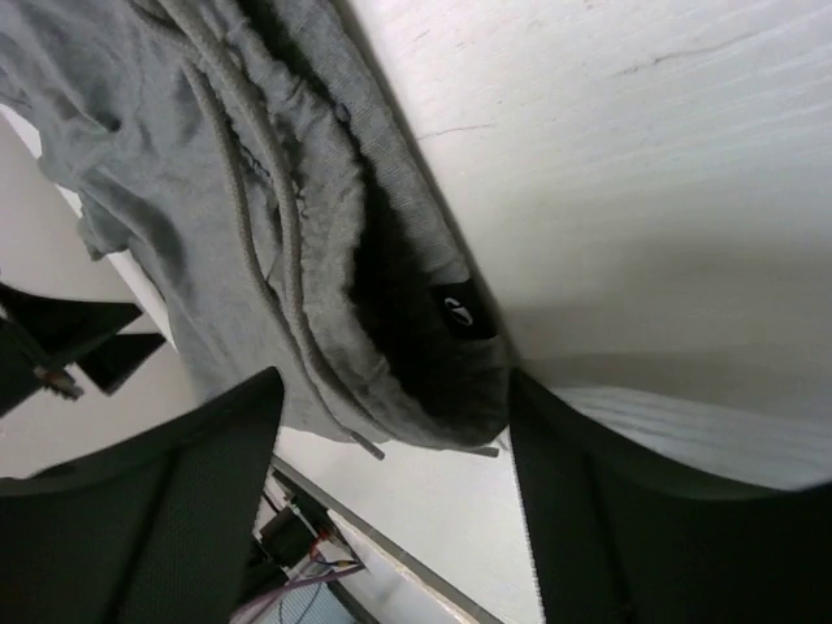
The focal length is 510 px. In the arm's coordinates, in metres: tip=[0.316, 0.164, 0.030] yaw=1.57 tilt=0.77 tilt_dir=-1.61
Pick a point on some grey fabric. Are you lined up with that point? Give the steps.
Grey fabric: pixel (177, 124)
Where the gripper would land if lowered vertically: (394, 376)
Gap right in the picture ≈ -0.128 m
Gap up in the picture ≈ 0.026 m
Picture right, in the arm's axes = (cos(yaw), sin(yaw)) = (cos(1.57), sin(1.57)) = (0.001, 1.000)
Picture up, in the arm's axes = (-sin(yaw), cos(yaw)) = (-1.000, 0.001)
Move = gap right × picture right + gap up × picture up = -0.128 × (0.001, 1.000) + 0.026 × (-1.000, 0.001) = (-0.026, -0.128) m
Goal = tip + move = (0.316, 0.164) + (-0.026, -0.128) = (0.290, 0.036) m
Length of the move = √((-0.026)² + (-0.128)²) = 0.131 m
Lined up (within 0.02 m)? 0.131 ≥ 0.02, so no
